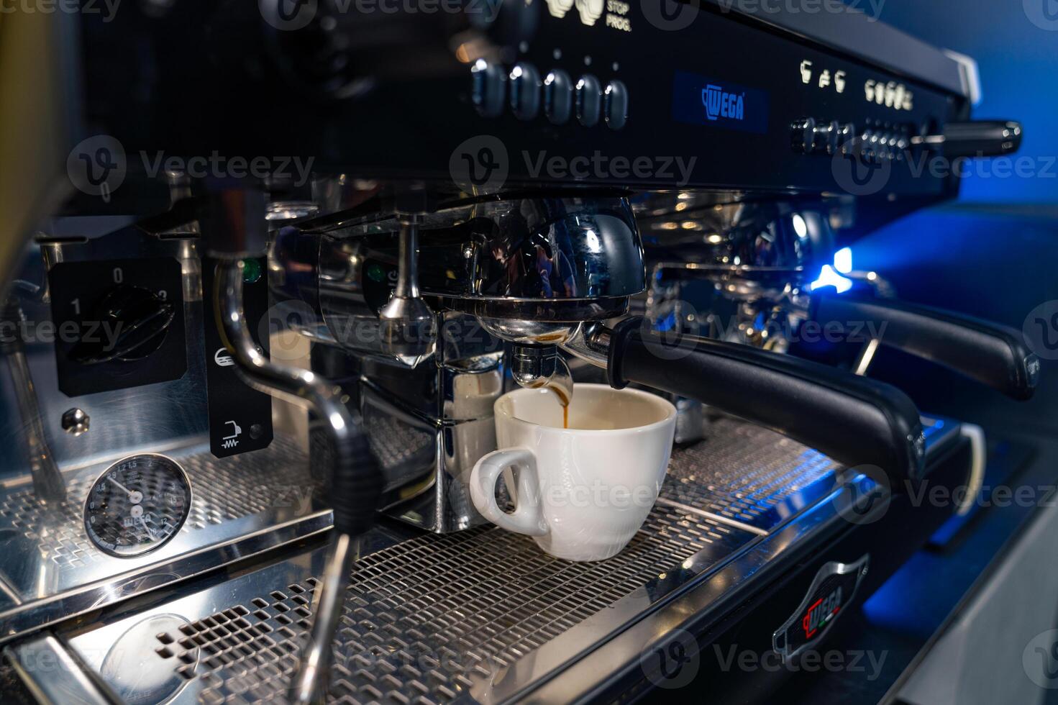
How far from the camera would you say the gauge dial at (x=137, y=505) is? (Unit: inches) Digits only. 18.8
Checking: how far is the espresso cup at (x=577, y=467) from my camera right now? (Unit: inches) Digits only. 19.6
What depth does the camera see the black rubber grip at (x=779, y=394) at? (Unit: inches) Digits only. 17.8
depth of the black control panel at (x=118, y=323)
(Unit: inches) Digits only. 17.9
